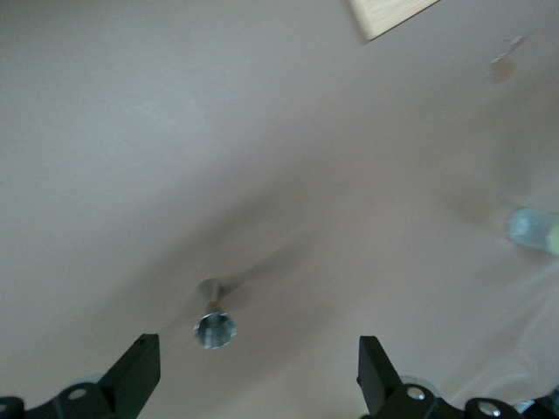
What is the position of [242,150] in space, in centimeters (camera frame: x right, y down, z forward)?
(-5.8, -9.1, 48.9)

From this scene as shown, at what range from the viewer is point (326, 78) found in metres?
0.501

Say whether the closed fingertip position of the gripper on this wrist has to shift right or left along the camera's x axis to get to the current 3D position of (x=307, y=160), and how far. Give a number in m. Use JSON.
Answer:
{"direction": "right", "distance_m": 0.049}

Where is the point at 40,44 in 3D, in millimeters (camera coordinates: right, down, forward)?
(-289, -203, 402)

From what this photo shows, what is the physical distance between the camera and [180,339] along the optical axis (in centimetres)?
51.7

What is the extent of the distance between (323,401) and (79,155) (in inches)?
22.28

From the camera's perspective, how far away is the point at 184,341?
0.520 metres

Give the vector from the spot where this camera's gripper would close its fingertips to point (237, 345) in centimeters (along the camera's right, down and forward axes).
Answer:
(-6.3, 15.1, 38.1)

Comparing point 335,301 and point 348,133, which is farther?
point 335,301

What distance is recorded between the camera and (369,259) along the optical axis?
0.580 meters

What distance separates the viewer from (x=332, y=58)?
1.632 feet

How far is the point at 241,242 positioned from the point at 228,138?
0.508 ft

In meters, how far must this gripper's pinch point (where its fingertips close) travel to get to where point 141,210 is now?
0.362

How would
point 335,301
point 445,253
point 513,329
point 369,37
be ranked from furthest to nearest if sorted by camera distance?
point 513,329 > point 445,253 > point 335,301 > point 369,37

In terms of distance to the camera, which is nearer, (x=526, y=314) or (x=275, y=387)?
(x=275, y=387)

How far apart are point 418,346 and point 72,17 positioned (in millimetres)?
752

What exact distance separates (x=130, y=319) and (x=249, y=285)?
0.591ft

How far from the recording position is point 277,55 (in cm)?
47.6

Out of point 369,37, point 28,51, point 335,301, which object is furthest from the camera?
point 335,301

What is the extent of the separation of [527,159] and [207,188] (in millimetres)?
591

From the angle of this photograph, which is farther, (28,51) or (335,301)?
(335,301)

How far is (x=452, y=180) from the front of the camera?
594 mm

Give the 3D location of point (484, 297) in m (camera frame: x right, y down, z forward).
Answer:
(0.401, 0.167, 0.666)

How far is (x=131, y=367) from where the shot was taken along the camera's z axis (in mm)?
121

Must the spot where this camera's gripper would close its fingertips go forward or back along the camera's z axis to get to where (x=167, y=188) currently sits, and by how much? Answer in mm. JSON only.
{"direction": "forward", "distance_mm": 307}

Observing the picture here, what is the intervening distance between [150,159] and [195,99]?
10.2 cm

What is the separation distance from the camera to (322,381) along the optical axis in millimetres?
603
